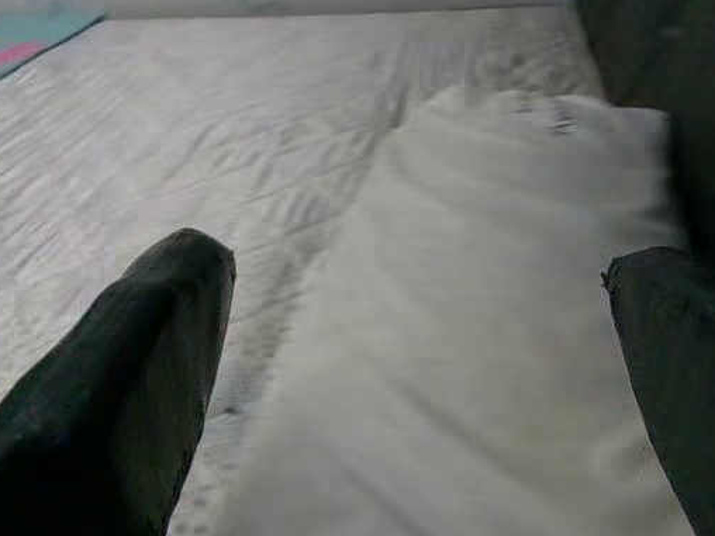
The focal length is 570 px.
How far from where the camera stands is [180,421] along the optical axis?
0.08m

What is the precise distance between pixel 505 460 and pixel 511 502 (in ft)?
0.07

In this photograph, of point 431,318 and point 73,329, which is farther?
point 431,318

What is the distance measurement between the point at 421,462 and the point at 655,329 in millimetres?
245

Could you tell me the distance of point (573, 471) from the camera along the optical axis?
0.29 meters

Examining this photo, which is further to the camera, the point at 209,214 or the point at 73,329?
the point at 209,214

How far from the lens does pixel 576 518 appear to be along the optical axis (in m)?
0.27

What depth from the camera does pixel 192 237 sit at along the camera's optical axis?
0.10 m

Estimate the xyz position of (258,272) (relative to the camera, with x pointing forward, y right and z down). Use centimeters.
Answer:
(66.9, -11.4, 0.5)

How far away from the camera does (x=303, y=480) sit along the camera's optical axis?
33.8cm

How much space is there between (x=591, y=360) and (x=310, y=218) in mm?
467

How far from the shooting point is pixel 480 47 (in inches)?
42.42

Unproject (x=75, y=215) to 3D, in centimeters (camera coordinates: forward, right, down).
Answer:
(78.4, -38.2, -7.1)

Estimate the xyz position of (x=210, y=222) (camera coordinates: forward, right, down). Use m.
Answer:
(0.748, -0.190, -0.058)

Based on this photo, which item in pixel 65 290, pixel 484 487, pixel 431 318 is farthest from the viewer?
pixel 65 290

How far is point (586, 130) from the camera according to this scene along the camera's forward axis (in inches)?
20.57

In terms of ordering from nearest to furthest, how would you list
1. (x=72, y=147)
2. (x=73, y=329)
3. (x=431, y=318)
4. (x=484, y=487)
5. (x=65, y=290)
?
(x=73, y=329) → (x=484, y=487) → (x=431, y=318) → (x=65, y=290) → (x=72, y=147)

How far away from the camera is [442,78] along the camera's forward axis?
3.256 feet

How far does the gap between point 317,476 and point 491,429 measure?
10.4 cm

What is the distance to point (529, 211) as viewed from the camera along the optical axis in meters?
0.43

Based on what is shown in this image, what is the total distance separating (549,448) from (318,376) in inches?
6.01

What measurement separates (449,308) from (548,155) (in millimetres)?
201

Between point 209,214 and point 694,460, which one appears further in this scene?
point 209,214
